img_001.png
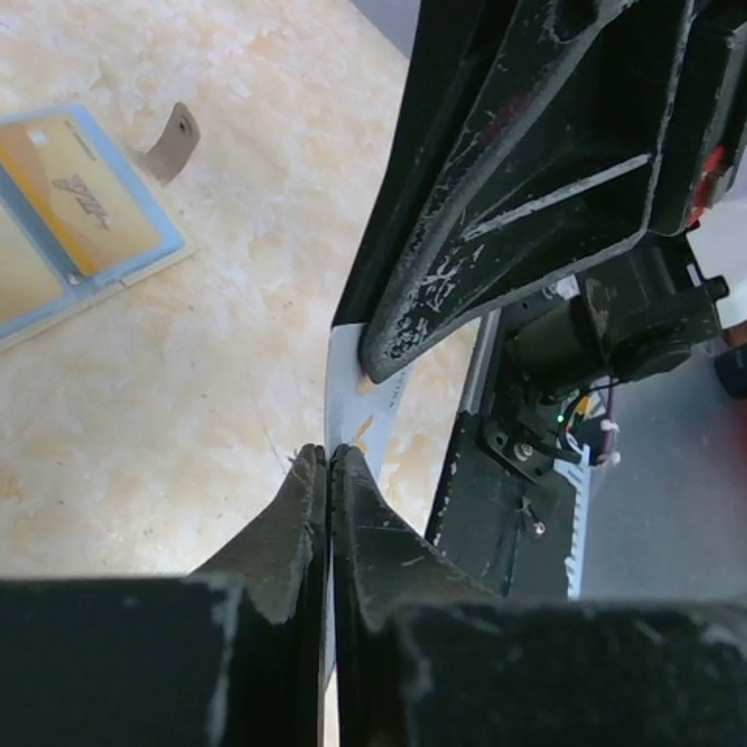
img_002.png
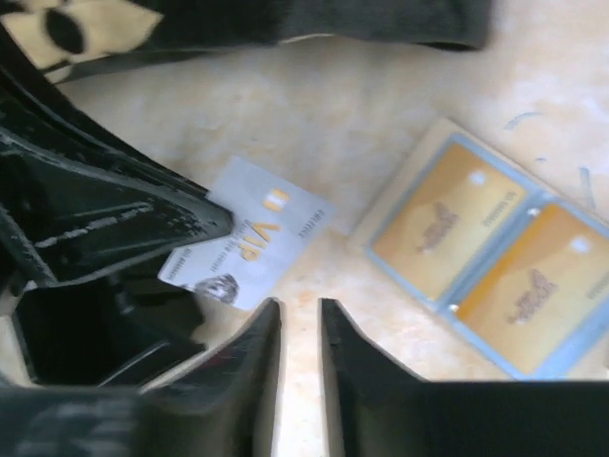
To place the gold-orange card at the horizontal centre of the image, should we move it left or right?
left

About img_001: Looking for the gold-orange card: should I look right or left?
left

